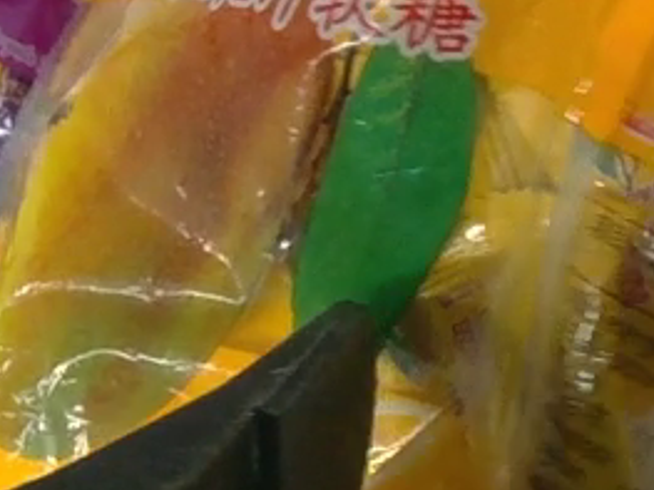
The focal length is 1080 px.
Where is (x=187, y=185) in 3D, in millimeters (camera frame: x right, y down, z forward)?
(-18, -8, 152)

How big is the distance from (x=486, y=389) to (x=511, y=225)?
19 millimetres

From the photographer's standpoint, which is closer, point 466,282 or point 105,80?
point 466,282

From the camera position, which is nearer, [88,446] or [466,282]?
[466,282]

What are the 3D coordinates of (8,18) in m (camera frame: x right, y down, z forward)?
(-0.054, -0.040, 0.207)

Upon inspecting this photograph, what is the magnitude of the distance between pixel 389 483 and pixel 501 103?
0.152 ft

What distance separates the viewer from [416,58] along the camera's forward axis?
13.1 centimetres

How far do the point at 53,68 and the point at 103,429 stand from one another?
2.39 inches

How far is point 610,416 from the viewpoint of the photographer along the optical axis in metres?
0.12

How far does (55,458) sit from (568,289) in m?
0.08

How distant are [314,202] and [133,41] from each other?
0.143ft

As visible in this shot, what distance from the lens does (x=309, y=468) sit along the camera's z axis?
11.4cm

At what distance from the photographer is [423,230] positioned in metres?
0.13

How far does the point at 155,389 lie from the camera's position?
15.3 centimetres

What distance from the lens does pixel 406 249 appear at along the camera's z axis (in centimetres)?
12.8

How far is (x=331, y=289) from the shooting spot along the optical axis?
13.3 cm

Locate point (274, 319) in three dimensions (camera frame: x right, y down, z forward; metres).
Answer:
(-0.006, 0.009, 0.141)

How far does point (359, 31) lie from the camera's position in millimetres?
138

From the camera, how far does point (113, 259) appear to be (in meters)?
0.16
